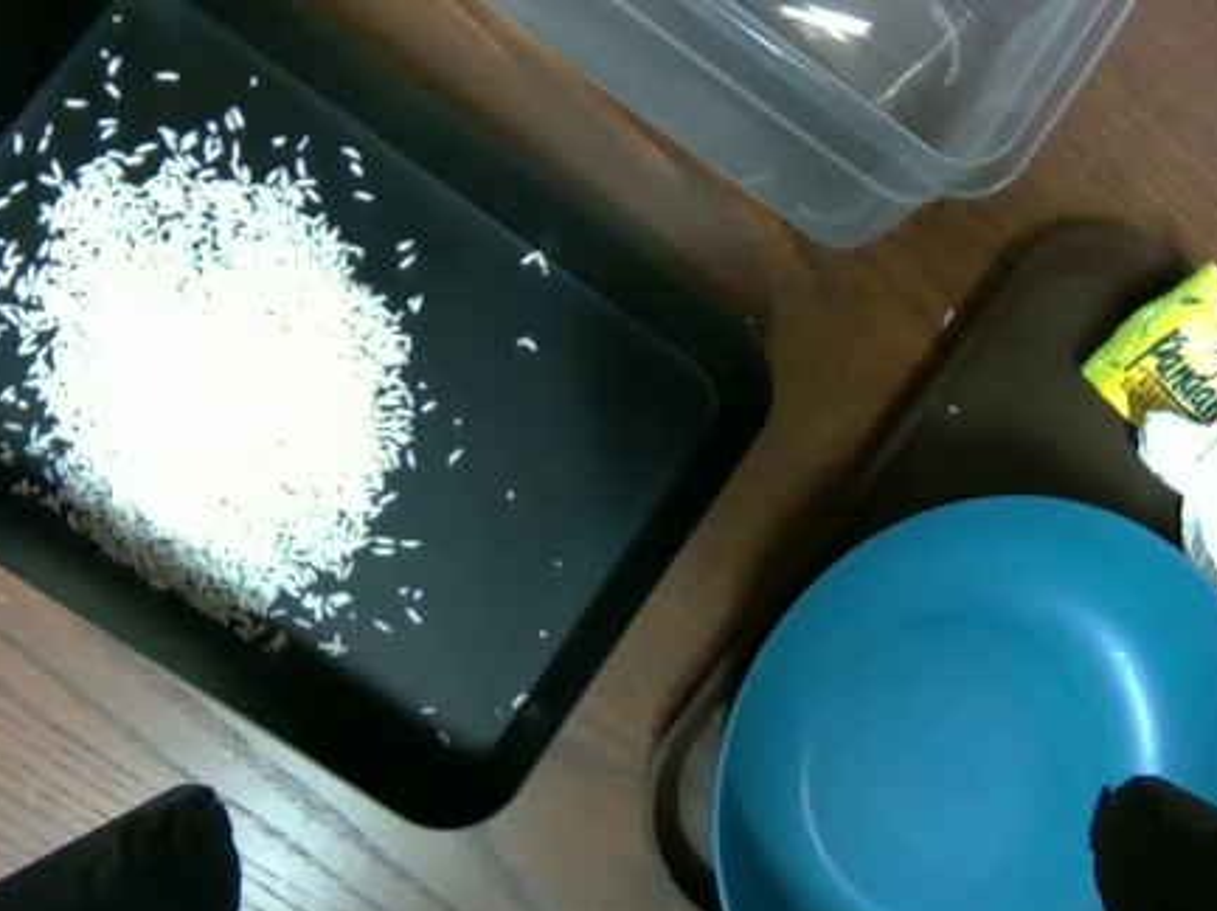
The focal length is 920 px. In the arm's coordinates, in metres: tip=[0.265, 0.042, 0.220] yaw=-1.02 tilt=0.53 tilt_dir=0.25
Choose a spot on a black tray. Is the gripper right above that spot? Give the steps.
Black tray: pixel (605, 423)
Going straight down, the gripper lands at: (543, 634)
Gap right in the image ~ 0.020 m
Gap up in the image ~ 0.075 m
Image right, in the arm's axes = (cos(yaw), sin(yaw)) = (cos(-1.02), sin(-1.02)) = (0.523, -0.852)
Image up, in the arm's axes = (-sin(yaw), cos(yaw)) = (0.852, 0.523)
Move = gap right * image right + gap up * image up = 0.020 * (0.523, -0.852) + 0.075 * (0.852, 0.523) = (0.074, 0.022) m
New position = tip + move = (0.265, 0.042) + (0.074, 0.022) = (0.339, 0.064) m
Length of the move = sqrt(0.074**2 + 0.022**2) = 0.077 m
Lined up (within 0.02 m)? 0.077 >= 0.02, so no
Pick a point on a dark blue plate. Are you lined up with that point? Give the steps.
Dark blue plate: pixel (1010, 662)
Going straight down, the gripper lands at: (543, 634)
Gap right in the image ~ 0.172 m
Gap up in the image ~ -0.011 m
Image right, in the arm's axes = (cos(yaw), sin(yaw)) = (cos(-1.02), sin(-1.02)) = (0.523, -0.852)
Image up, in the arm's axes = (-sin(yaw), cos(yaw)) = (0.852, 0.523)
Move = gap right * image right + gap up * image up = 0.172 * (0.523, -0.852) + (-0.011) * (0.852, 0.523) = (0.081, -0.152) m
New position = tip + move = (0.265, 0.042) + (0.081, -0.152) = (0.346, -0.110) m
Length of the move = sqrt(0.081**2 + (-0.152)**2) = 0.172 m
Lined up (within 0.02 m)? 0.172 >= 0.02, so no
